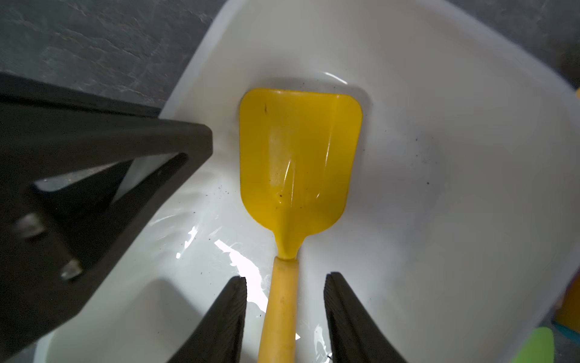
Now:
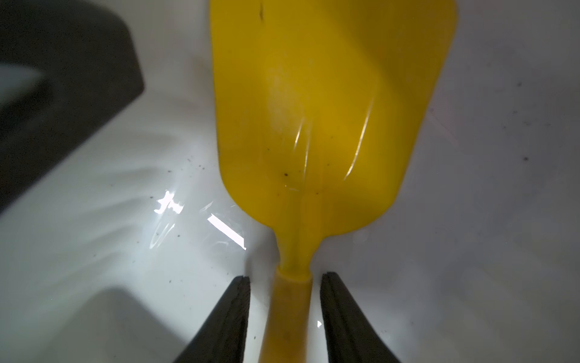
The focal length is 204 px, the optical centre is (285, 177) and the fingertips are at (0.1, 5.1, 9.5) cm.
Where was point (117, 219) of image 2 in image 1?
[175, 226]
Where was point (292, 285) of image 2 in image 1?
[285, 265]
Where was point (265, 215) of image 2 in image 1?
[268, 221]
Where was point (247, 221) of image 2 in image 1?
[255, 229]
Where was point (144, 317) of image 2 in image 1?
[179, 300]
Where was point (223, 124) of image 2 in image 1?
[244, 165]
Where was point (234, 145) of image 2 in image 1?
[249, 177]
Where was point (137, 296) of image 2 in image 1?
[177, 285]
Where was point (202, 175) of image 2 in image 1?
[227, 197]
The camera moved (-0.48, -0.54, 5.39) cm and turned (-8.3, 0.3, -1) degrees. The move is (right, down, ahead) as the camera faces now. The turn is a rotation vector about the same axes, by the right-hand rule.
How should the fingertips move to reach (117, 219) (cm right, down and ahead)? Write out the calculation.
Same point in image 1: (175, 226)
Lens distortion: small
Without the rotation = (175, 226) rotated by (8.3, -0.3, 1) degrees = (176, 194)
Parallax in x = 176 - 117 = 59 px
Pixels from centre = 176 - 285 = -109 px
Depth = (focal length × move right - pixels from centre × move ahead) / parallax = (204 × (-0.48) - (-109) × 5.39) / 59 = (-97.92 - (-587.51)) / 59 = 489.59 / 59 = 8.3 cm
Right of the camera = (x - centre x) × depth / focal length = (117 - 285) × 8.3 / 204 = -6.8 cm
Down from the camera = (y - centre y) × depth / focal length = (219 - 177) × 8.3 / 204 = 1.7 cm
Offset = (right, down, depth) - fingertips = (-6.8, 1.7, 8.3) - (0.1, 5.1, 9.5) = (-6.9, -3.4, -1.2) cm
Between the fingers? no
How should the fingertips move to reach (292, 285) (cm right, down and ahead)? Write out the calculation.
Same point in image 1: (285, 265)
Lens distortion: small
Without the rotation = (285, 265) rotated by (8.3, -0.3, 1) degrees = (283, 232)
Parallax in y = 232 - 285 = -53 px
Pixels from centre = 232 - 177 = 55 px
Depth = (focal length × move down - pixels from centre × move ahead) / parallax = (204 × (-0.54) - 55 × 5.39) / (-53) = (-110.16 - 296.45) / (-53) = -406.61 / (-53) = 7.7 cm
Right of the camera ≈ 0.2 cm
Down from the camera ≈ 3.8 cm
Offset = (right, down, depth) - fingertips = (0.2, 3.8, 7.7) - (0.1, 5.1, 9.5) = (0.1, -1.3, -1.8) cm
Between the fingers? no
